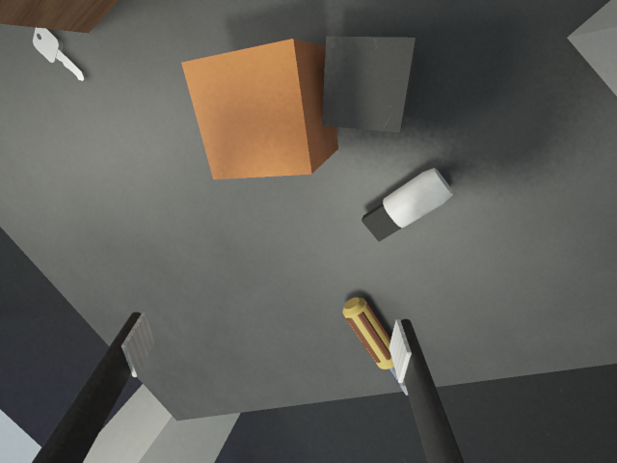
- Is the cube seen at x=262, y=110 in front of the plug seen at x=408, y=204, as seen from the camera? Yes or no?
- Yes.
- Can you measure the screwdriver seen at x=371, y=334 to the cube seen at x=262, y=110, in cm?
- 15.7 cm.
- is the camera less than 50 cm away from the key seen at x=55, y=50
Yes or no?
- Yes.
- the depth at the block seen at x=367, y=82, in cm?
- 13.1 cm.
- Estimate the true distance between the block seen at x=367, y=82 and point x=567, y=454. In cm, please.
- 165.8 cm.
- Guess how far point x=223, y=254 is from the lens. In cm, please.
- 24.8 cm.
